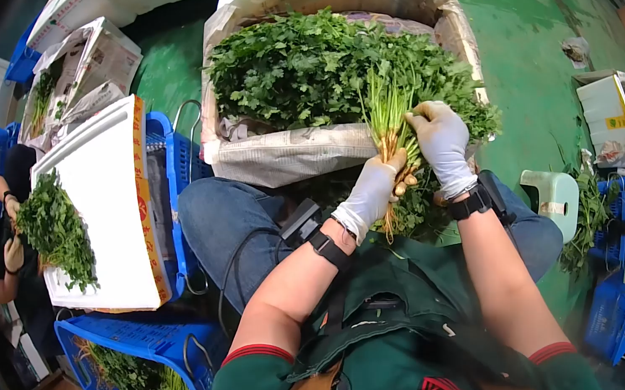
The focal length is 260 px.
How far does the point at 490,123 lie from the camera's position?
39.8 cm

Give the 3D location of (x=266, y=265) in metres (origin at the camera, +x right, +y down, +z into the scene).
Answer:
(-0.069, 0.102, 0.365)

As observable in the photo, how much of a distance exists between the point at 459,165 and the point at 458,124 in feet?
0.196

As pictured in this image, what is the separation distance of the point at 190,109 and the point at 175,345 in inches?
30.05

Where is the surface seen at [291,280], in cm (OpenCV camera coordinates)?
(-3.0, 10.9, 32.1)

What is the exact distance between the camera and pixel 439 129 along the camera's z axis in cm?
30.0

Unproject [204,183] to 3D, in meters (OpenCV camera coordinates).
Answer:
(-0.159, -0.018, 0.354)

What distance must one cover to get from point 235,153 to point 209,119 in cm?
9.1

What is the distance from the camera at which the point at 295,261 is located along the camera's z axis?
33.2 centimetres

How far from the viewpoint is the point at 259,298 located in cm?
31.0

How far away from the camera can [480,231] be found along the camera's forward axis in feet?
0.900

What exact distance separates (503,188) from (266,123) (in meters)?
0.580

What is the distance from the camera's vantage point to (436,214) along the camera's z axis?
0.703 meters

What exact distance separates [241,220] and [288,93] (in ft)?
0.755

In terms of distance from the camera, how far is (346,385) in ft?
0.541

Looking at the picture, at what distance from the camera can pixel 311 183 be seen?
0.699 m

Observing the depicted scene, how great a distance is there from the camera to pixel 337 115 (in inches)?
18.27
